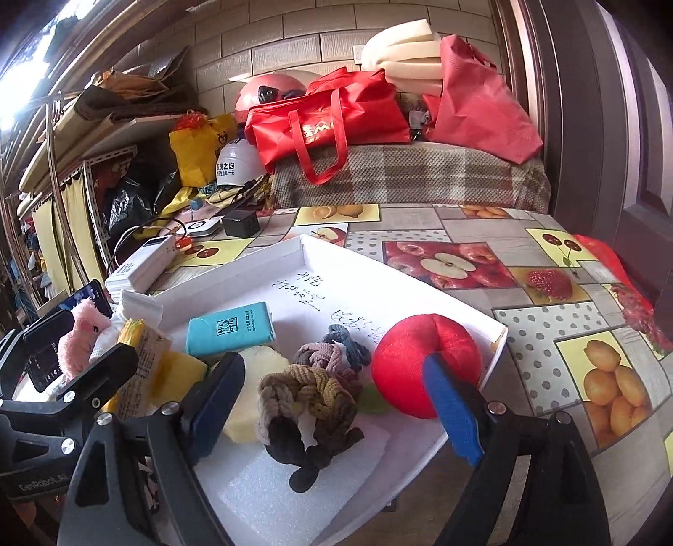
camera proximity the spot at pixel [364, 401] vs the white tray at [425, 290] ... the spot at pixel [364, 401]
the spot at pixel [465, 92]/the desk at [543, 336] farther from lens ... the spot at pixel [465, 92]
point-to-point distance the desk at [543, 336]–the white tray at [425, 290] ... 5.2 inches
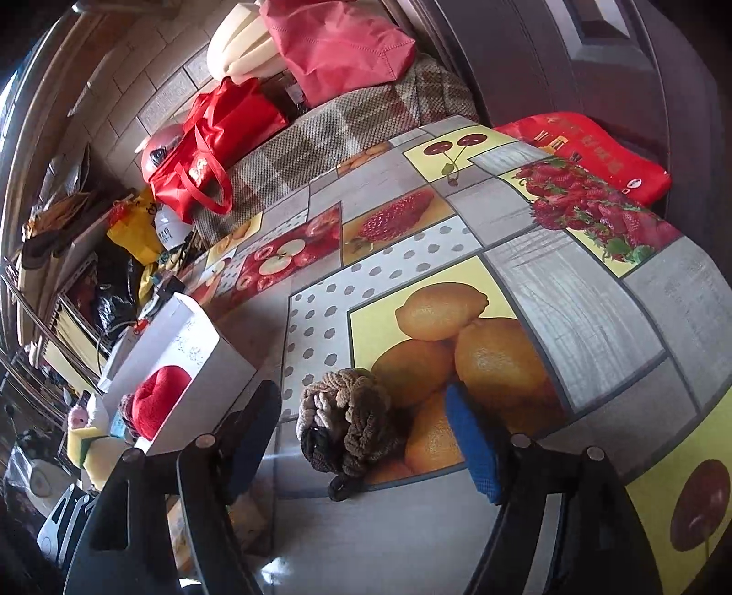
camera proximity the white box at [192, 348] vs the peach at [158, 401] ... the peach
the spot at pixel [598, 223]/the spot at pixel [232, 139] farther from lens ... the spot at pixel [232, 139]
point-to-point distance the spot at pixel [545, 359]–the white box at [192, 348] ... 13.1 inches
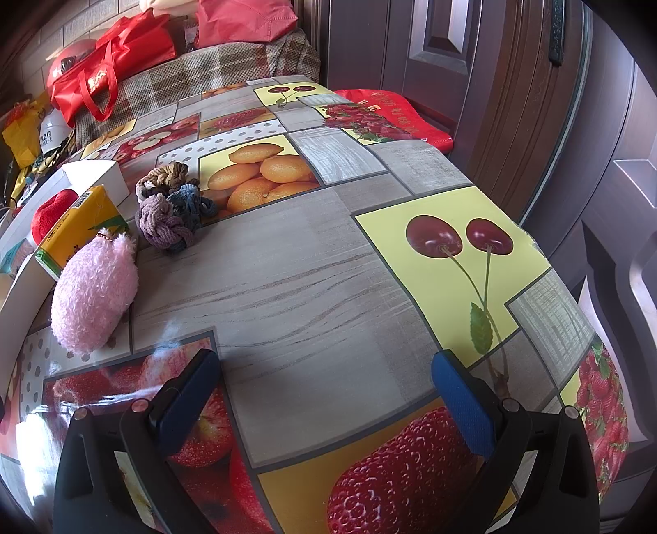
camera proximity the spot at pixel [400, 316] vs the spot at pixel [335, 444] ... the spot at pixel [335, 444]
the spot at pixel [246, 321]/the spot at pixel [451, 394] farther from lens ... the spot at pixel [246, 321]
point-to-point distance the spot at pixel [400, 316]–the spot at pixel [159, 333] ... 5.1 inches
